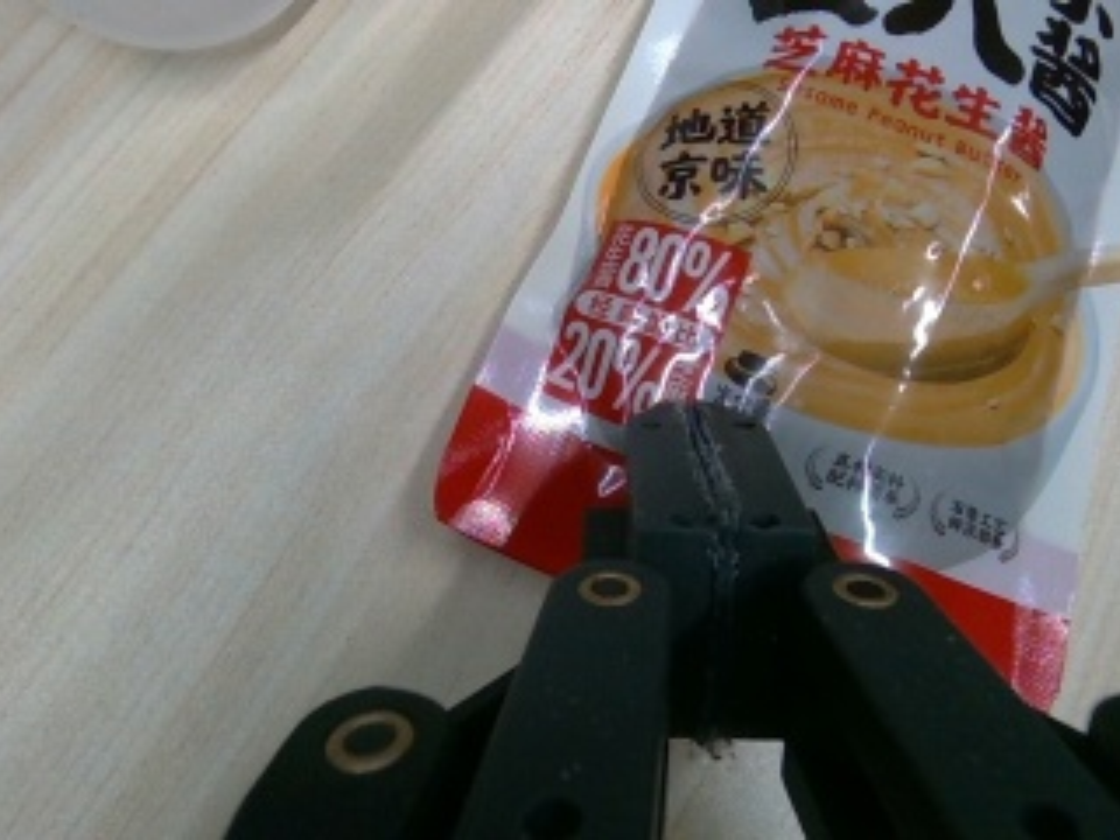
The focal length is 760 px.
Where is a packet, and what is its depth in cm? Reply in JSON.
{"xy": [831, 260], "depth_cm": 11.1}
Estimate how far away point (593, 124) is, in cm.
13.0
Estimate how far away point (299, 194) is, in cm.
12.0
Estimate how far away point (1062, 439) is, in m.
0.119
